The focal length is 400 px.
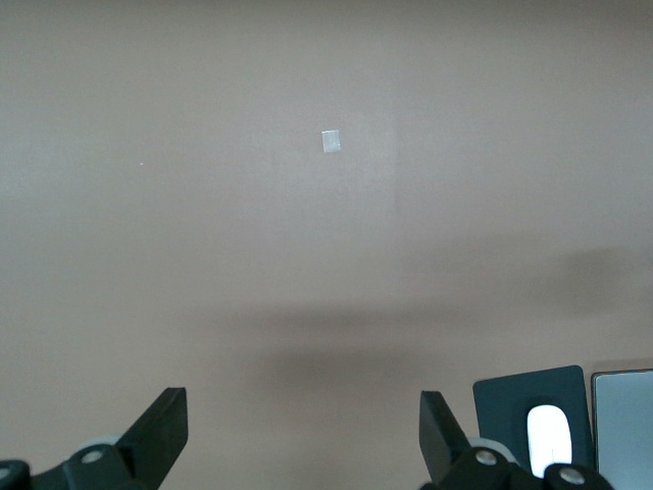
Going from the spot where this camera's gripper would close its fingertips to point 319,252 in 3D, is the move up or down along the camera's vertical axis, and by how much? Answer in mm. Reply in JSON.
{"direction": "up", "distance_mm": 58}

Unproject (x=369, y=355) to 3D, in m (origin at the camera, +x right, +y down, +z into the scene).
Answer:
(0.060, 0.158, 0.590)

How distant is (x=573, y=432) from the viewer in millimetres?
583

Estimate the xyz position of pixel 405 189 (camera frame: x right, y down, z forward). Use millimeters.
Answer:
(109, -86, 568)

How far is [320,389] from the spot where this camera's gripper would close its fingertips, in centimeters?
45.8

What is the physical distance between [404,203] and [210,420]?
17.38 inches

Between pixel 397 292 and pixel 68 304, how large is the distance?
499 millimetres

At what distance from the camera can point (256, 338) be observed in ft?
1.948

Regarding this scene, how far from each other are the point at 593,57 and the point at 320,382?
1.974 ft

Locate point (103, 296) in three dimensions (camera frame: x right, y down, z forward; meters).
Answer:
(-0.344, 0.072, 0.597)

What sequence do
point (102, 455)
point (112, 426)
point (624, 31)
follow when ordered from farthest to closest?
1. point (112, 426)
2. point (624, 31)
3. point (102, 455)

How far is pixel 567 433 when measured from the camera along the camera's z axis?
0.570 meters

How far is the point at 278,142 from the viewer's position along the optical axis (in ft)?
1.864

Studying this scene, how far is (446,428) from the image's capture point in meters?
0.119

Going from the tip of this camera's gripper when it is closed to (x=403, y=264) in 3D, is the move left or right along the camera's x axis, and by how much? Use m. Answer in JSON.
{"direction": "right", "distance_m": 0.118}

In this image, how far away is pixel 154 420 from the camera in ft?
0.411

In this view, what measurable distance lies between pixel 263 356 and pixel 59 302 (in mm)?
324

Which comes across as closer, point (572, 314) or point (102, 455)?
point (102, 455)

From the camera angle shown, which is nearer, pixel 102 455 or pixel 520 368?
pixel 102 455

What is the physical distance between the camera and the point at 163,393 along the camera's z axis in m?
0.141

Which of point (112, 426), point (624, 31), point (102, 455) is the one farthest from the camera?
point (112, 426)

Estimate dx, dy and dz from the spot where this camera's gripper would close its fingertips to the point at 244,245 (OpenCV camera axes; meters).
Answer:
(-0.115, -0.068, 0.418)

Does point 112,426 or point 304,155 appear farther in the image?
point 112,426

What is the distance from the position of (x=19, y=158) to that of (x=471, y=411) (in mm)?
774

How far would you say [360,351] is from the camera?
590 mm

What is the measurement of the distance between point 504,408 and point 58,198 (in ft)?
2.414

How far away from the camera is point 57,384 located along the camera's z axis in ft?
2.008
